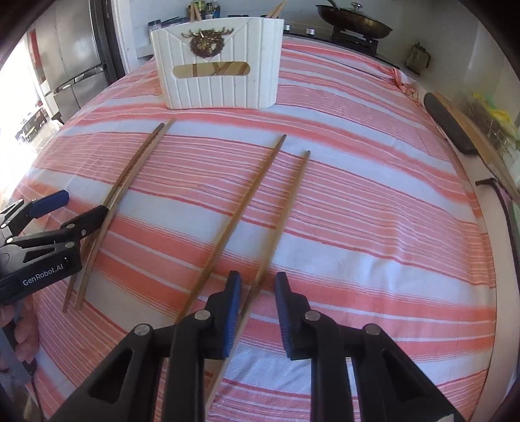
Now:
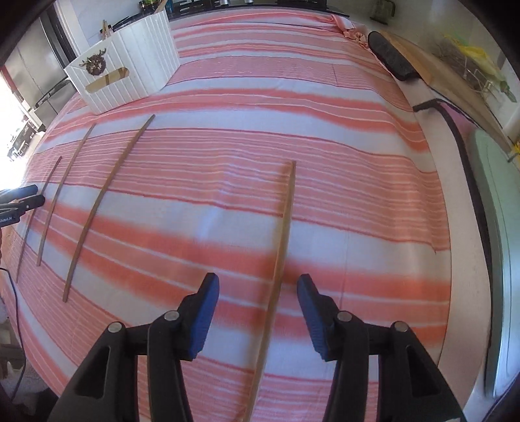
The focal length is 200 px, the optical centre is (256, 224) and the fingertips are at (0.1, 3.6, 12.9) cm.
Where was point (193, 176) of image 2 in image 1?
[369, 227]
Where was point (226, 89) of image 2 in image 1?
[355, 134]
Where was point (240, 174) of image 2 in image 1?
[405, 233]
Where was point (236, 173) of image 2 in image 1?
[403, 231]
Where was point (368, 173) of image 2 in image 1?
[460, 236]
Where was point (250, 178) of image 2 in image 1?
[411, 237]
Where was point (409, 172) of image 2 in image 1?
[478, 236]
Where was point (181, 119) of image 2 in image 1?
[329, 155]
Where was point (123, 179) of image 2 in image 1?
[281, 213]
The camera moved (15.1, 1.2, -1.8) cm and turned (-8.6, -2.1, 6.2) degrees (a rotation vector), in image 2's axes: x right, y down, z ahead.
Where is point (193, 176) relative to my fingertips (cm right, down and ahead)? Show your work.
In image 1: (369, 227)
Lens distortion: too large to triangulate
Estimated depth ≈ 15.8 cm
Right of the camera ≈ -5.3 cm
Down from the camera ≈ -4.1 cm
Offset = (right, down, depth) − fingertips = (-5.3, -4.1, 15.8) − (0.1, 3.6, 12.9) = (-5.4, -7.7, 2.9) cm
Would the fingertips close on that exact spot? no
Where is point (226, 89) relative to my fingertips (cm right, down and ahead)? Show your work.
In image 1: (355, 134)
Lens distortion: too large to triangulate
Estimated depth ≈ 20.0 cm
Right of the camera ≈ -3.7 cm
Down from the camera ≈ -16.5 cm
Offset = (right, down, depth) − fingertips = (-3.7, -16.5, 20.0) − (0.1, 3.6, 12.9) = (-3.8, -20.1, 7.1) cm
Would the fingertips close on that exact spot? no
